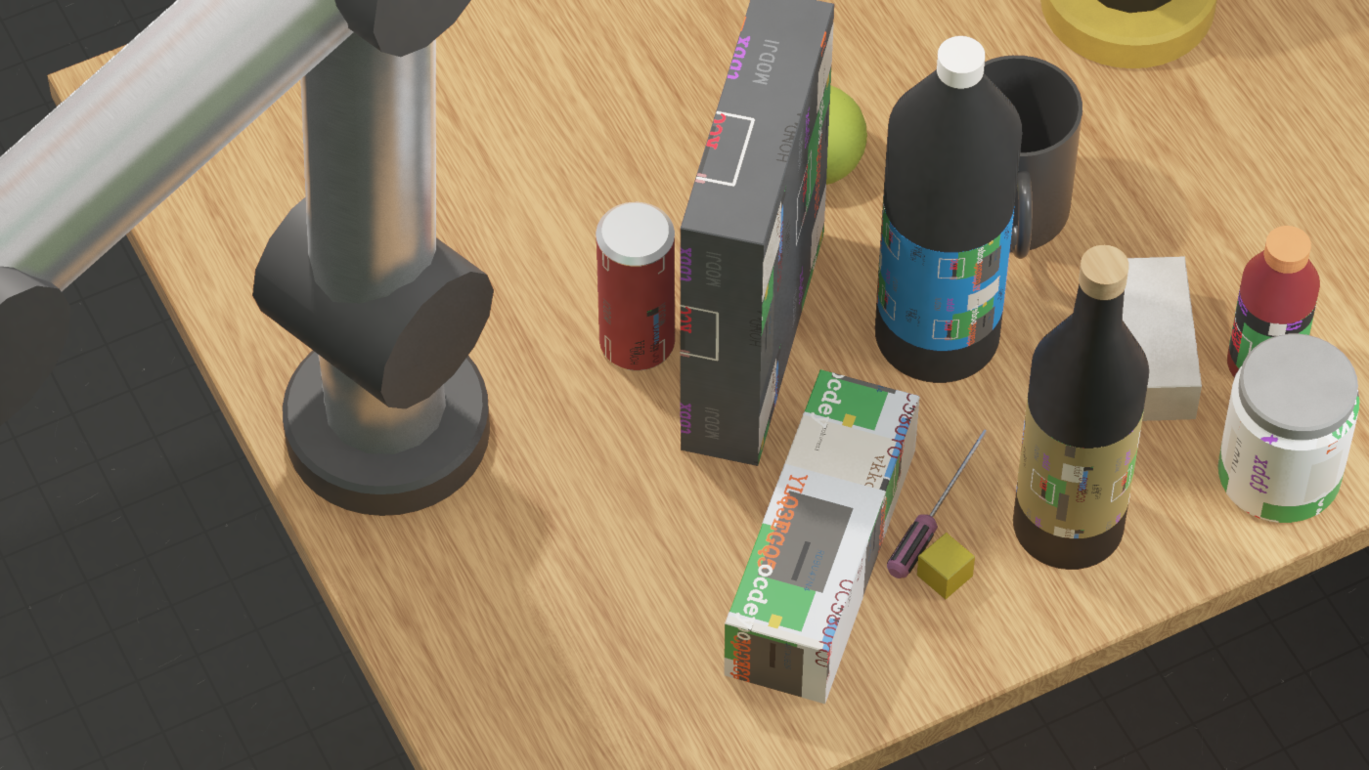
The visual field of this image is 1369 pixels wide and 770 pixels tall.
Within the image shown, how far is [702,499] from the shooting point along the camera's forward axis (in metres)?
2.888

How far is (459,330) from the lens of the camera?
2.775 meters

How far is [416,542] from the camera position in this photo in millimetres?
2869

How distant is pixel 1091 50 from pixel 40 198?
0.934 m

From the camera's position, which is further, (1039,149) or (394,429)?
(1039,149)

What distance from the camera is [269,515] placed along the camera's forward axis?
3.764 metres

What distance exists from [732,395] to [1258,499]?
14.27 inches

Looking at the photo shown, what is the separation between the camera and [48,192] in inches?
96.46

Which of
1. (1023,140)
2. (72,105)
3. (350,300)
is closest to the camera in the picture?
(72,105)

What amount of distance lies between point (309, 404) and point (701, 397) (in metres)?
0.271

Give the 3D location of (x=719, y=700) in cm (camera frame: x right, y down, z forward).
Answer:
(2.3, 20.9, 280.0)

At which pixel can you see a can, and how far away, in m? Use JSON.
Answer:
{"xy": [636, 285], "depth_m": 2.857}

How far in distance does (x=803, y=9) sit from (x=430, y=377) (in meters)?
0.346

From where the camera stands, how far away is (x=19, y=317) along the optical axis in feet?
8.034

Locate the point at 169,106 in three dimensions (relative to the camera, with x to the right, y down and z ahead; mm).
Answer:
(-298, -162, 2454)

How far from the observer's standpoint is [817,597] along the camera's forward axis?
276.4cm

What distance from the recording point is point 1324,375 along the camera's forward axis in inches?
110.43

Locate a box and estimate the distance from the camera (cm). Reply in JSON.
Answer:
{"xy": [754, 228], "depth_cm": 269.4}
